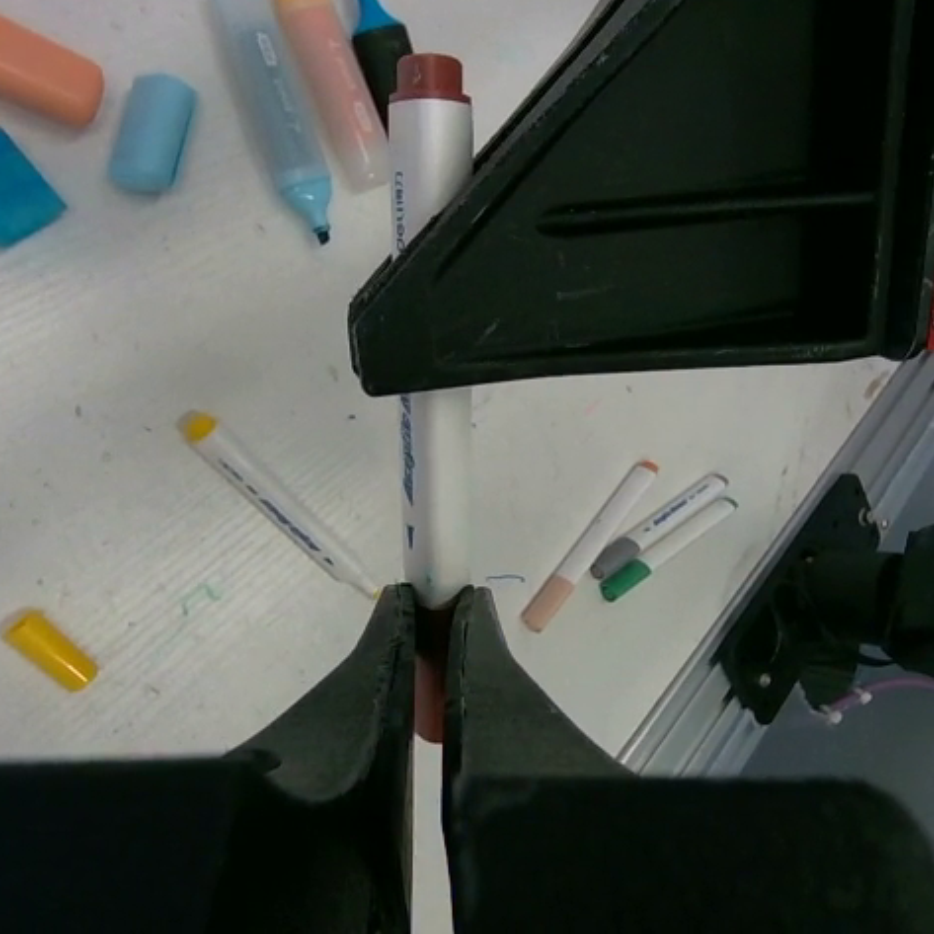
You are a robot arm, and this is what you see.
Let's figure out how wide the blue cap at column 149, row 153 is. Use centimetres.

I'd say 2 centimetres.

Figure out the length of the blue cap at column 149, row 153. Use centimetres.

I'd say 4 centimetres.

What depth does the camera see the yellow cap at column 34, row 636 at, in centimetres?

I'd say 25 centimetres.

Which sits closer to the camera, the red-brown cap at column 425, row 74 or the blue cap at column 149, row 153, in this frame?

The red-brown cap is closer to the camera.

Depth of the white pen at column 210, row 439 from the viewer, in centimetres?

The camera is 29 centimetres from the white pen at column 210, row 439.

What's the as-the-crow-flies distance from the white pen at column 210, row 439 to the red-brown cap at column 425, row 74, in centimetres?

Just about 21 centimetres.

